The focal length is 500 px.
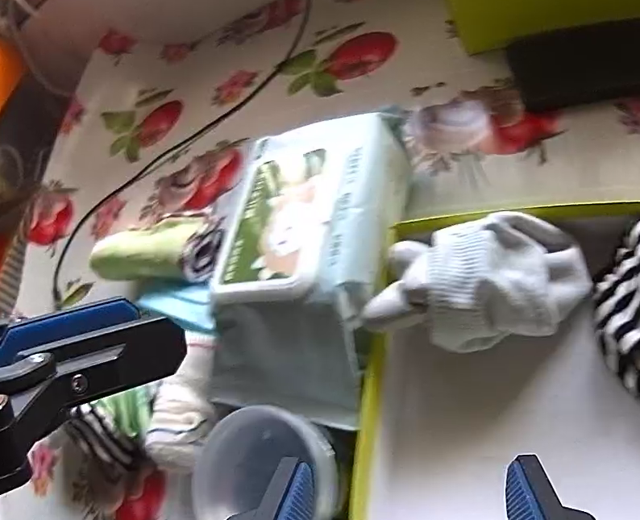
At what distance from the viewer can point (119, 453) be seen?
0.992 feet

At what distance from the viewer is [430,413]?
227 millimetres

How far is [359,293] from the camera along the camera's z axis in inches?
8.91

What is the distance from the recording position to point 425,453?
219mm

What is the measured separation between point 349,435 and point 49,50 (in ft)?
2.245

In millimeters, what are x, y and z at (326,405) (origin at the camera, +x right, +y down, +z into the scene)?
(2, 70, 231)

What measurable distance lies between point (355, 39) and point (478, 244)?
1.002 feet

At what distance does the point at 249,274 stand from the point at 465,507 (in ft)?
0.492

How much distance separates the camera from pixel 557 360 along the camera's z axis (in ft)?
0.682

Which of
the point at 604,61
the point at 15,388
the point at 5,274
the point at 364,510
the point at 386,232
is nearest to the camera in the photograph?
the point at 15,388

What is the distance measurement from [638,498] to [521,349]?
0.091 m

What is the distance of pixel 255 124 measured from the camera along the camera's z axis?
43.0 centimetres

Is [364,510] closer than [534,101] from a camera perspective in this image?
Yes

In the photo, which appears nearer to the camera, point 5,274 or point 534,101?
point 534,101

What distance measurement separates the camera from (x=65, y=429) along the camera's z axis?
0.303 meters

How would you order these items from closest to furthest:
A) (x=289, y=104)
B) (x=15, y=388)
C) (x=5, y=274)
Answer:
(x=15, y=388) < (x=289, y=104) < (x=5, y=274)

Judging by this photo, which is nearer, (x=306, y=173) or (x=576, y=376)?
(x=576, y=376)

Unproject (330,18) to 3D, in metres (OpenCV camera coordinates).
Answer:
(0.002, -0.253, 0.476)

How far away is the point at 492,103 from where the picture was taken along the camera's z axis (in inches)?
12.31

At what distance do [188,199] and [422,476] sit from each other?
30.8cm

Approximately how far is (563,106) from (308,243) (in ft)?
0.623

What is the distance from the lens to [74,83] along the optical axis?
64.2cm

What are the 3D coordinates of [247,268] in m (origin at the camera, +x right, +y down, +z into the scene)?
(-0.036, 0.004, 0.243)
